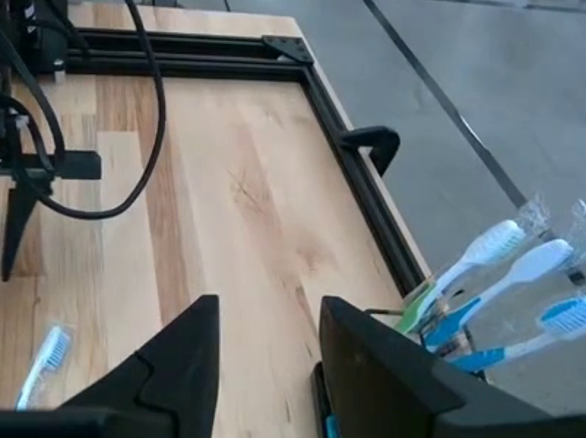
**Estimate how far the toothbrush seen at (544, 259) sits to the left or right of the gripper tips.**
Looks like 0.155 m to the right.

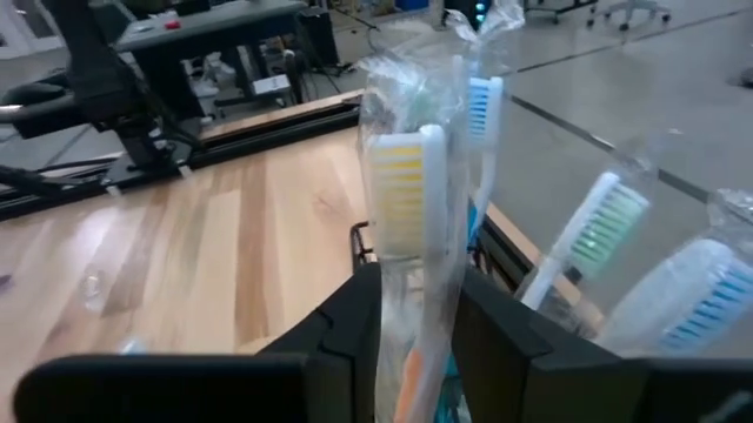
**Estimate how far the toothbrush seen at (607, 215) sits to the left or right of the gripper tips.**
Looks like 0.058 m to the right.

